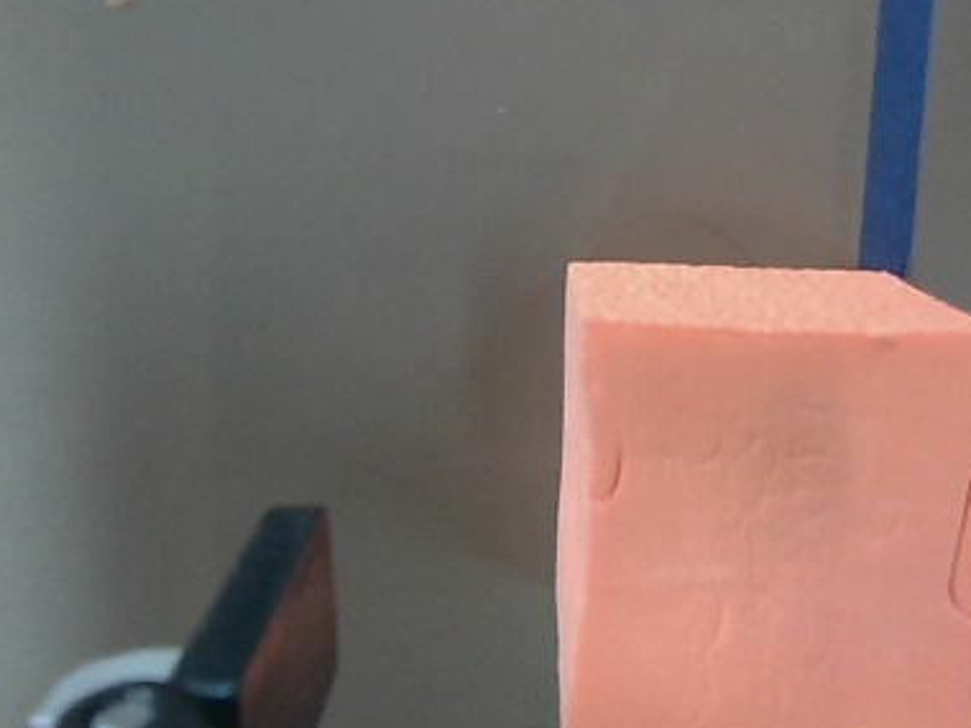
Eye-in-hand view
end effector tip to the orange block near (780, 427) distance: 0.8 inches
